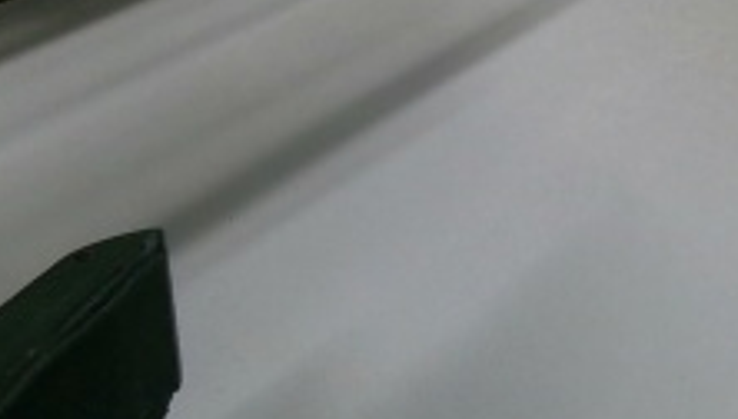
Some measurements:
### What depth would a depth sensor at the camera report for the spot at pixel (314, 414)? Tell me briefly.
0.130 m from the camera.

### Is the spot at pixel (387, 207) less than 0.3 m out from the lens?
yes

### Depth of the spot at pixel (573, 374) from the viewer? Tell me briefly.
0.137 m.

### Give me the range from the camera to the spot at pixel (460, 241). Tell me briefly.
The depth is 0.154 m.

